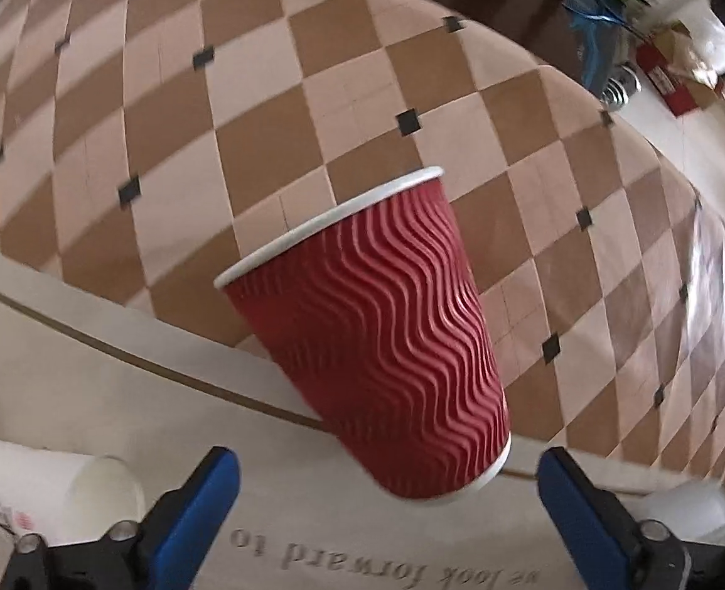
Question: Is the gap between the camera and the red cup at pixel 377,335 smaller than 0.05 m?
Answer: no

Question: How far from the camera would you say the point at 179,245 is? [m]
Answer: around 0.173 m

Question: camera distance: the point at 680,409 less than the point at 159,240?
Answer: no

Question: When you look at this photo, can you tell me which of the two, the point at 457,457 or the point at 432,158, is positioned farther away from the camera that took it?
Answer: the point at 432,158

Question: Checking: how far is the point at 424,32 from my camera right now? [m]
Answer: around 0.198 m

